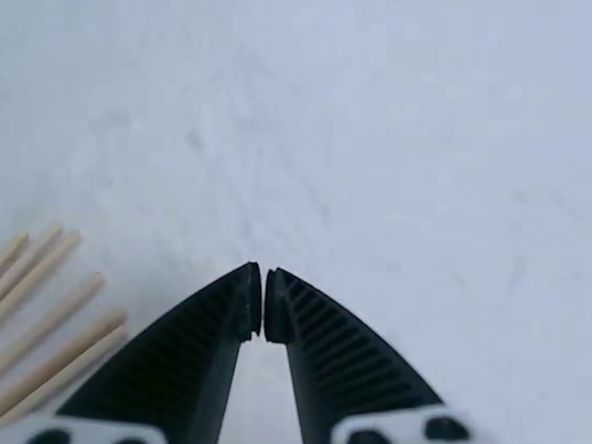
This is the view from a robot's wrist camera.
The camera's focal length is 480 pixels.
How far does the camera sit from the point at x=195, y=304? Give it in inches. 4.6 inches
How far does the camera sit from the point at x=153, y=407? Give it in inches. 3.3 inches
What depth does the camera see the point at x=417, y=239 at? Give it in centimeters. 20.6 centimeters
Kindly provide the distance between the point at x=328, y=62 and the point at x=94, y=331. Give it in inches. 6.3 inches
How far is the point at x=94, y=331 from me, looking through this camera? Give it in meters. 0.208 meters
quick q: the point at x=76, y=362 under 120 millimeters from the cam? no
